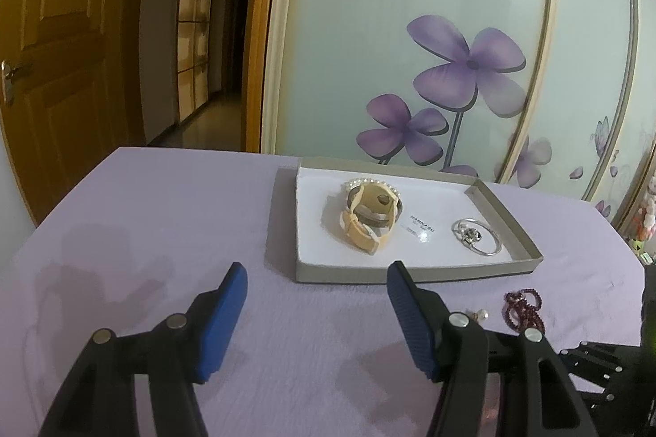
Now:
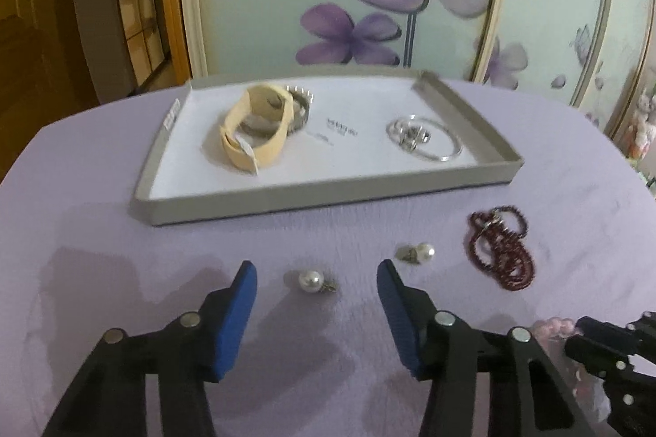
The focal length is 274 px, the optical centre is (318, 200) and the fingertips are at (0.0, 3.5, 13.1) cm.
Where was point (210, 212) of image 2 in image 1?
[343, 279]
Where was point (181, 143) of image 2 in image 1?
[304, 215]
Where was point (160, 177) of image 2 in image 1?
[299, 243]
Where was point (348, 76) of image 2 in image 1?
[421, 178]
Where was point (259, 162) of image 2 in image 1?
[377, 246]
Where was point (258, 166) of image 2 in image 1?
[377, 249]
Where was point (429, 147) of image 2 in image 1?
[481, 245]
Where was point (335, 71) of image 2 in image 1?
[411, 173]
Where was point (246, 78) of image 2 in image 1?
[346, 167]
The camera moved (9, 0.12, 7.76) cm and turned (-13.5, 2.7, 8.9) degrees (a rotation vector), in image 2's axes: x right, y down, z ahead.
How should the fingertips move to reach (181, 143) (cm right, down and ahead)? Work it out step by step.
Same point in image 1: (304, 215)
Lens distortion: too large to triangulate
Estimated depth ≈ 22.0 cm
Right of the camera ≈ -12.3 cm
Down from the camera ≈ -5.1 cm
From the fingertips = (right, down, depth) - fingertips = (-12.3, -5.1, 22.0) - (0.0, 3.5, 13.1) = (-12.3, -8.6, 8.9) cm
Between the fingers? no
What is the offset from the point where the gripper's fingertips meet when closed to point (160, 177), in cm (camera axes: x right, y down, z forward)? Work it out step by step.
Same point in image 1: (299, 243)
Lens distortion: too large to triangulate
Estimated depth ≈ 18.2 cm
Right of the camera ≈ -11.9 cm
Down from the camera ≈ -1.7 cm
From the fingertips = (right, down, depth) - fingertips = (-11.9, -1.7, 18.2) - (0.0, 3.5, 13.1) = (-11.9, -5.2, 5.1) cm
Between the fingers? no
